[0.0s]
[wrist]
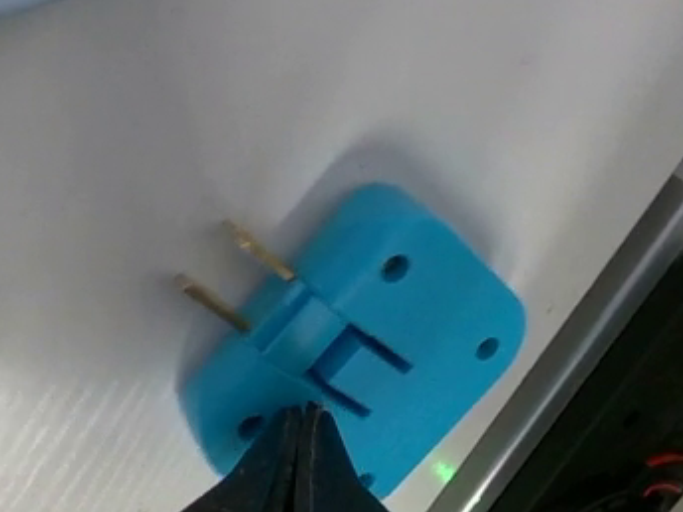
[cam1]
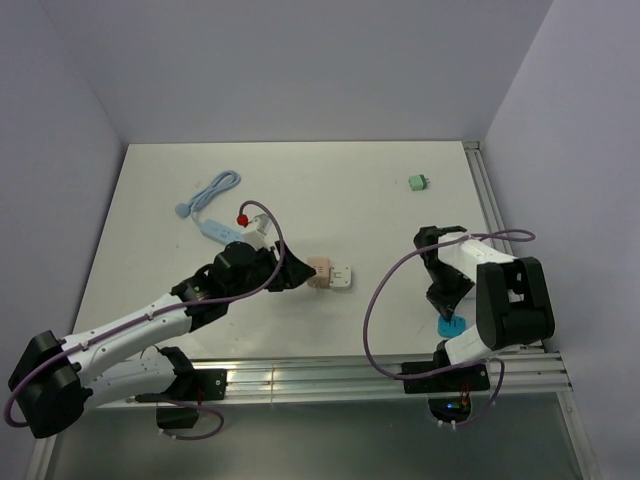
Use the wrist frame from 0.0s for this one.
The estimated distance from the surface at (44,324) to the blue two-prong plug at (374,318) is 5.8 cm.
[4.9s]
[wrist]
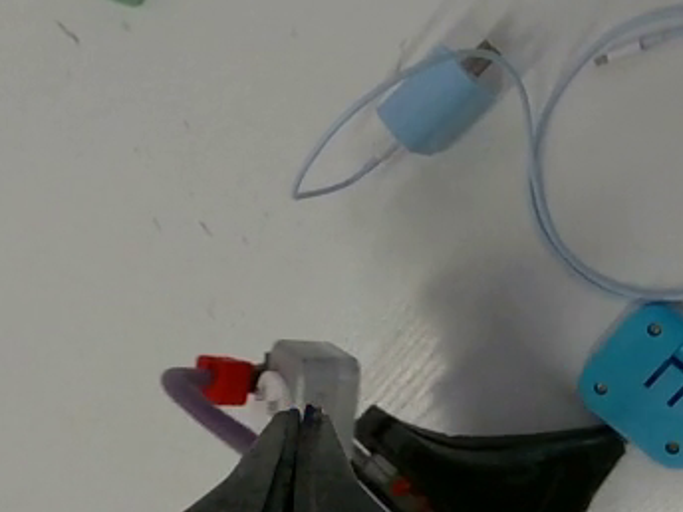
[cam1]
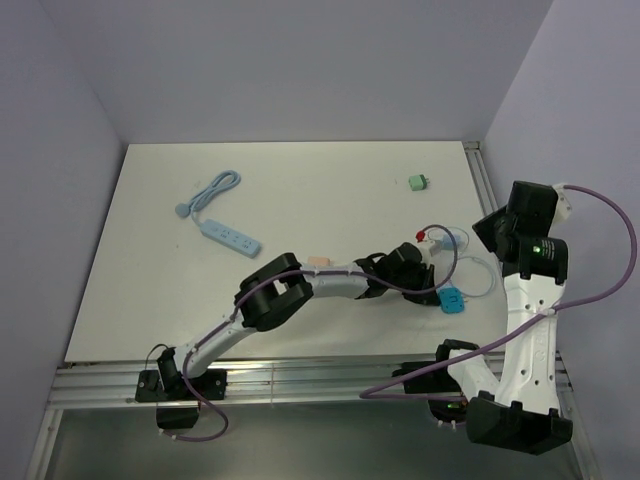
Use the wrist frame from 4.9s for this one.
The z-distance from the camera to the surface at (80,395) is 51.9 cm.
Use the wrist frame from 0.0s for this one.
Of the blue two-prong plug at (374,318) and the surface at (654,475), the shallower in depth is the blue two-prong plug at (374,318).
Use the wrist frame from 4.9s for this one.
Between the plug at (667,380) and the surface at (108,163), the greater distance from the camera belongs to the surface at (108,163).
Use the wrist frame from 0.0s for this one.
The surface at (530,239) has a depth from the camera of 18.1 cm.
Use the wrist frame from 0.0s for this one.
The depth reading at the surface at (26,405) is 13.7 cm.
